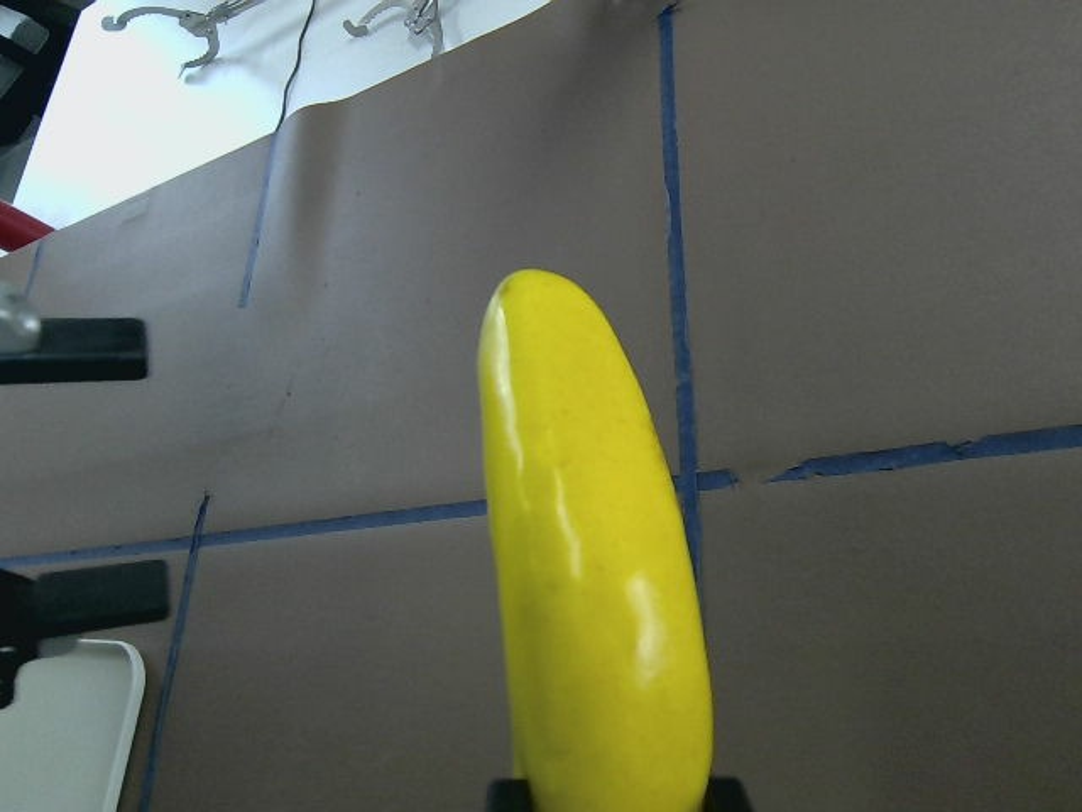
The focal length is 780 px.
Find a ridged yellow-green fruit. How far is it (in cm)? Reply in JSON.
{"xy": [599, 604], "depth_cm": 13.0}
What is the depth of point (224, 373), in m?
0.66
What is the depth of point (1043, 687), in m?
0.31
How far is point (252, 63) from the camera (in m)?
1.04
